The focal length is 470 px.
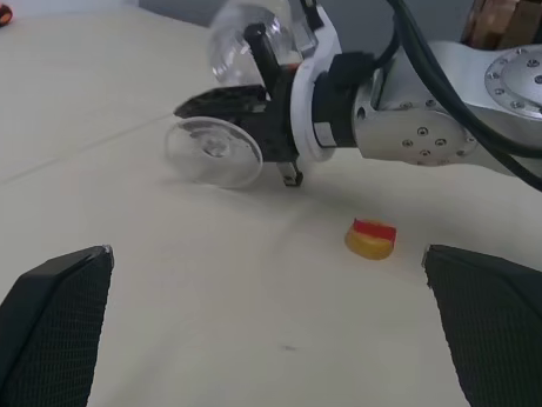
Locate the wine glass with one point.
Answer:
(228,54)

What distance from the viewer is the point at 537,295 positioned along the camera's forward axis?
0.074m

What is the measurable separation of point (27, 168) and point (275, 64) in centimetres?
20.0

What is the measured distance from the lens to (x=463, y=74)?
256mm

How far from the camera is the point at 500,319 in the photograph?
0.078 meters

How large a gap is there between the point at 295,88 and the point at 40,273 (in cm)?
23.7

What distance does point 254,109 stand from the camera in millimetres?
305

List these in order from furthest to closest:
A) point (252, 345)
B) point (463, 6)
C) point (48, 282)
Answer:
point (463, 6), point (252, 345), point (48, 282)

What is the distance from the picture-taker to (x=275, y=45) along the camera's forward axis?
0.300 metres

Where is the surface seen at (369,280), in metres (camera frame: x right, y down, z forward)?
(0.060, 0.047, 0.289)

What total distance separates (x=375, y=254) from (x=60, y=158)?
9.82 inches

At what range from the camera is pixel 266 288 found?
0.267 metres

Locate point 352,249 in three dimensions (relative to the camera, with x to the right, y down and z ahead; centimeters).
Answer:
(5.3, 3.1, 31.1)

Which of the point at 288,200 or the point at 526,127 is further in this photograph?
the point at 288,200

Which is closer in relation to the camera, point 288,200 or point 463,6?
point 288,200

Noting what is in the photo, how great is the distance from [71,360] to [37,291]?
14 mm

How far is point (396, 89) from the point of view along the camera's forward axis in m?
0.267

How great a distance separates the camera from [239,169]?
335 millimetres
